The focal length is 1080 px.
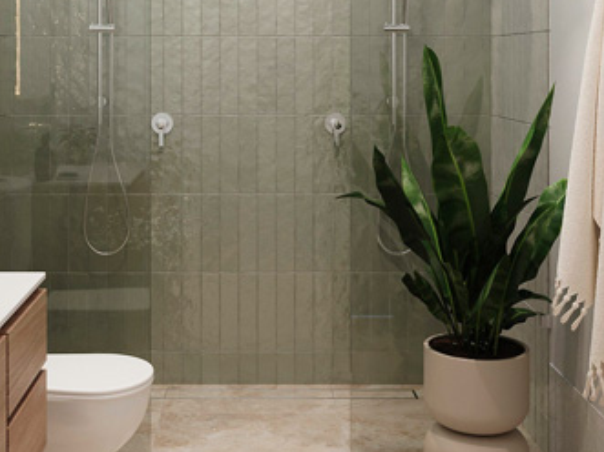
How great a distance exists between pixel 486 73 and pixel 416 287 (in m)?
0.75

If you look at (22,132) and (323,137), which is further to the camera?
(323,137)

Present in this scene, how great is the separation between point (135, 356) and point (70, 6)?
115 centimetres

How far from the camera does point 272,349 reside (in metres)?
4.49

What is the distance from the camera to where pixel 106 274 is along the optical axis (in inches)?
138

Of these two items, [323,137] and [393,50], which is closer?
[393,50]

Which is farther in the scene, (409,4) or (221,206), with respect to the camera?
(221,206)

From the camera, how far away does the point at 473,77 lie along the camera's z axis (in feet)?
11.6

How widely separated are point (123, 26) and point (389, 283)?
1223 millimetres

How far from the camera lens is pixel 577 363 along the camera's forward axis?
335 centimetres

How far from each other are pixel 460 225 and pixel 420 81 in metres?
0.62

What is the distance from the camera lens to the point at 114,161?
346 centimetres

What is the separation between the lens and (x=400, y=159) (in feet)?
11.7

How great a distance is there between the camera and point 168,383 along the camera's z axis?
446cm

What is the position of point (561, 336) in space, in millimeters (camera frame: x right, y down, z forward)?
(823, 350, 3519)

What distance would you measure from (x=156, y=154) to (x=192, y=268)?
1.63 feet

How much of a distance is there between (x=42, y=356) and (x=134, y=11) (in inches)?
52.7

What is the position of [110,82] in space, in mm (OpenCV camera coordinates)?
(-614, -459, 3420)

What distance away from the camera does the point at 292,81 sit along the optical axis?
14.4 ft

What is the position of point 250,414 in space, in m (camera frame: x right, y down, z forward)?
(-0.20, 0.72, 4.16)

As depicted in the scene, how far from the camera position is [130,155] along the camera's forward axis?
11.4 ft
